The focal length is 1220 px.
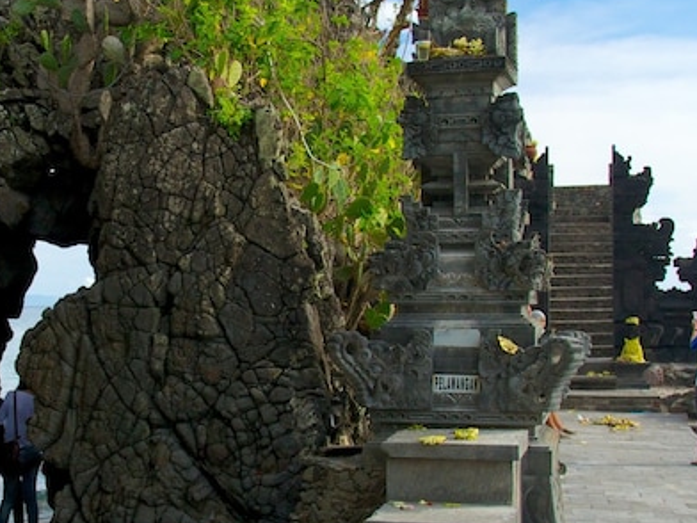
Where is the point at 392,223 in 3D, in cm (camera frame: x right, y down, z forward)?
(40, -37, 1190)

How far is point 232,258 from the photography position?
10904mm

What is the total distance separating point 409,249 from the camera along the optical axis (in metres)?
9.23

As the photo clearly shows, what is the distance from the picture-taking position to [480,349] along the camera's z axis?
27.7 feet

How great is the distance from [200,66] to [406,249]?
3.35 metres

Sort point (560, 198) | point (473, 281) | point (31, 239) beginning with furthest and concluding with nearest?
point (560, 198), point (31, 239), point (473, 281)

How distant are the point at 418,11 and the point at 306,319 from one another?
10158 millimetres

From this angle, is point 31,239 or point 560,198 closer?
point 31,239

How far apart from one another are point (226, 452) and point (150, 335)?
4.07 feet

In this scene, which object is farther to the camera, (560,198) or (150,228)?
(560,198)

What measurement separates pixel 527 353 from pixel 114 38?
5.55 metres

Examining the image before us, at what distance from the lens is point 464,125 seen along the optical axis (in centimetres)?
994

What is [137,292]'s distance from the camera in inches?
430

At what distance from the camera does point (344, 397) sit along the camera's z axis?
11.0 metres

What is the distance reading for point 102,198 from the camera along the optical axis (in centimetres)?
1129

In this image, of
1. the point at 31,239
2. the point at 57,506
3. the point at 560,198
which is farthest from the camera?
the point at 560,198

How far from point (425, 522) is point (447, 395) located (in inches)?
58.2

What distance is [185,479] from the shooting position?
10.7m

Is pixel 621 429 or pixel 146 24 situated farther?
pixel 621 429

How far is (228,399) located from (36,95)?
3.82 meters

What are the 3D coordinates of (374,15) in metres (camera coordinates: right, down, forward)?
(0.37, -3.77, 18.83)

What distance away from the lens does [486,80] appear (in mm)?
9942

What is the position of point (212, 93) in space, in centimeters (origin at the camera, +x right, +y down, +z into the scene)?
(-125, -155, 1118)
